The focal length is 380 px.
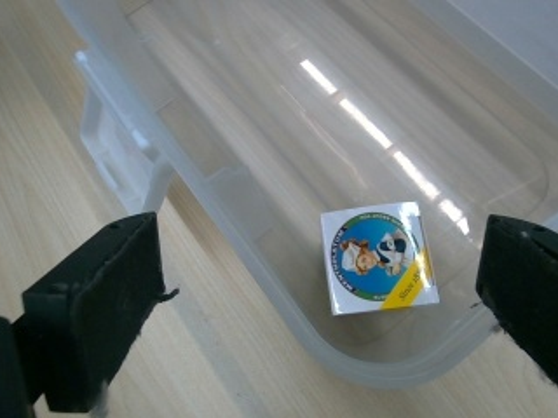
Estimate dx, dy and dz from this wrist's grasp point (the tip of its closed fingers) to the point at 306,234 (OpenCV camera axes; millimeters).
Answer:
(6, 9, 123)

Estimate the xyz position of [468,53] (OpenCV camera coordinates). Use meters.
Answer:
(0.134, -0.111, 0.264)

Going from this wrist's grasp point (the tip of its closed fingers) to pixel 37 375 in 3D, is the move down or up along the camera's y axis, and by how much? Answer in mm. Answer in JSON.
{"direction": "down", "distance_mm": 22}

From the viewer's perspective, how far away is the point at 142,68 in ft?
0.947

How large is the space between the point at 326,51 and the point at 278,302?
18.1 cm

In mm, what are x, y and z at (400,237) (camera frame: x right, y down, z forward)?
(52, 12, 162)

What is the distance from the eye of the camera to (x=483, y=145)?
0.793ft

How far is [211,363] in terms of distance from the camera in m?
0.218

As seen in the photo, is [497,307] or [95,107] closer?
[497,307]

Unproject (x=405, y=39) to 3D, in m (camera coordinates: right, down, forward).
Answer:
(0.092, -0.124, 0.272)

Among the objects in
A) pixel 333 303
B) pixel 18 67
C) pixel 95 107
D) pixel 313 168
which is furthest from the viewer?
pixel 18 67

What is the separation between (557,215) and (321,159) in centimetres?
14.6

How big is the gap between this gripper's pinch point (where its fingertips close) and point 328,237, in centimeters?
5.5

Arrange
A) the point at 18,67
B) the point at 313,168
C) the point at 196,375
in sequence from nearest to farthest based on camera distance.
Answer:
the point at 196,375, the point at 313,168, the point at 18,67

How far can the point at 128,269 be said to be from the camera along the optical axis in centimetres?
7.8

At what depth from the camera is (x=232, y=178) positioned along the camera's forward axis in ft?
0.825

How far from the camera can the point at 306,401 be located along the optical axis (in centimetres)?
20.8

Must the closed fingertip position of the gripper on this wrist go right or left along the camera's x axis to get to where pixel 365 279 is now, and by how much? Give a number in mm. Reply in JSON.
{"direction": "right", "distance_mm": 25}

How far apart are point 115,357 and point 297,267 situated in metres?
0.162

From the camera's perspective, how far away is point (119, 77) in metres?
0.159

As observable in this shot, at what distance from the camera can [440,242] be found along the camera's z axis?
0.740ft

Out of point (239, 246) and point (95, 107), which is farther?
point (239, 246)

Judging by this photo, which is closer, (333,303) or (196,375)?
(333,303)

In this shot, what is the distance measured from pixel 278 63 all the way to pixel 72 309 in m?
0.249

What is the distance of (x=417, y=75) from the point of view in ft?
0.860

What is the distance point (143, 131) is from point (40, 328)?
0.337ft
